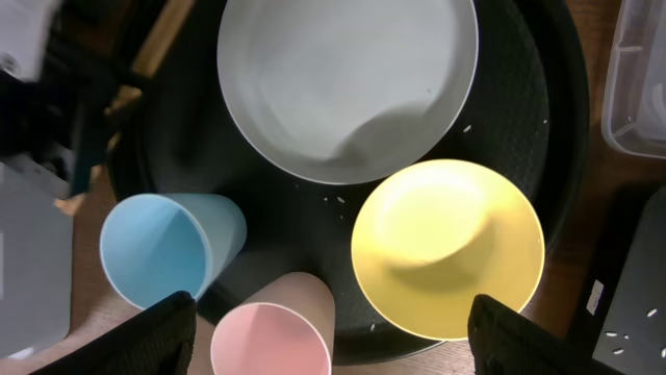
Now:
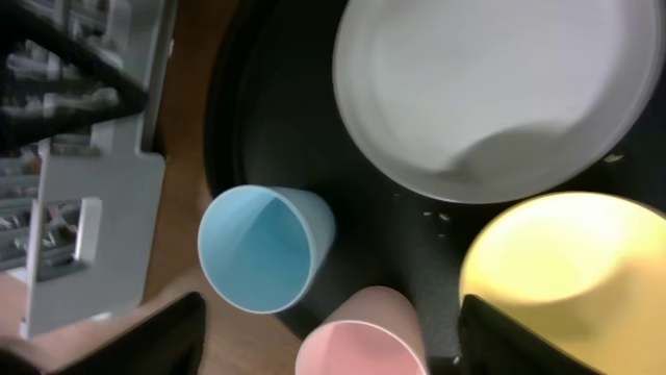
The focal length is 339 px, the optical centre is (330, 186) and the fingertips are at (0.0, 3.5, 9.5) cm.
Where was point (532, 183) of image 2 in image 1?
[406, 158]
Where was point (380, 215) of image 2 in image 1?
[285, 206]
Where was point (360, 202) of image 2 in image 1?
[265, 197]
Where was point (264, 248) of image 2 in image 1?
[171, 255]
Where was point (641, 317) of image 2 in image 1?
[505, 258]
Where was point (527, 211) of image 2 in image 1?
[397, 183]
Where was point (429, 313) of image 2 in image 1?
[342, 289]
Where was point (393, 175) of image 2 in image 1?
[287, 168]
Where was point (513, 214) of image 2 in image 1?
[386, 187]
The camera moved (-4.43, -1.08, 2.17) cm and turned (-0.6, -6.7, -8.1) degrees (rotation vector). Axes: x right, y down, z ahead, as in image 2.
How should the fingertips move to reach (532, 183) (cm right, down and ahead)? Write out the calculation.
In image 1: (406, 158)
Lens distortion: small
Corrected for the turn = (406, 158) rotated by (0.6, 6.7, 8.1) degrees = (453, 168)
Shift in x = 453 - 532 = -79 px
Pixels from centre = 453 - 330 = 123 px
Depth = (focal length × move right - pixels from centre × move ahead) / shift = (339 × (-4.43) - 123 × 2.17) / (-79) = (-1501.77 - 266.91) / (-79) = -1768.68 / (-79) = 22.4 cm
Right of the camera ≈ 13.5 cm
Down from the camera ≈ -0.2 cm
Offset = (right, down, depth) - fingertips = (13.5, -0.2, 22.4) - (0.0, 3.5, 9.5) = (13.5, -3.7, 12.9) cm
Between the fingers? no
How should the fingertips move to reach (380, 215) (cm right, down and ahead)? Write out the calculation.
In image 1: (285, 206)
Lens distortion: small
Corrected for the turn = (285, 206) rotated by (0.6, 6.7, 8.1) degrees = (323, 199)
Shift in x = 323 - 380 = -57 px
Pixels from centre = 323 - 330 = -7 px
Depth = (focal length × move right - pixels from centre × move ahead) / shift = (339 × (-4.43) - (-7) × 2.17) / (-57) = (-1501.77 - (-15.19)) / (-57) = -1486.58 / (-57) = 26.1 cm
Right of the camera = (x - centre x) × depth / focal length = (380 - 330) × 26.1 / 339 = 3.8 cm
Down from the camera = (y - centre y) × depth / focal length = (215 - 186) × 26.1 / 339 = 2.2 cm
Offset = (right, down, depth) - fingertips = (3.8, 2.2, 26.1) - (0.0, 3.5, 9.5) = (3.8, -1.3, 16.6) cm
Between the fingers? no
